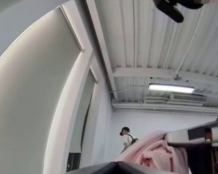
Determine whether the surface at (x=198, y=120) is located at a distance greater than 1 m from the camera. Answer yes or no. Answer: Yes
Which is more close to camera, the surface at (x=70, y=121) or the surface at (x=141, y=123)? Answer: The surface at (x=70, y=121)
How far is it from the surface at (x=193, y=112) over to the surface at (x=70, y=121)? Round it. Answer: Roughly 3.8 m
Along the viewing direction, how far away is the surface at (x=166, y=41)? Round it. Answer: Roughly 1.6 m
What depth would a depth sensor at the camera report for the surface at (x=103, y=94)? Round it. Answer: Roughly 2.1 m
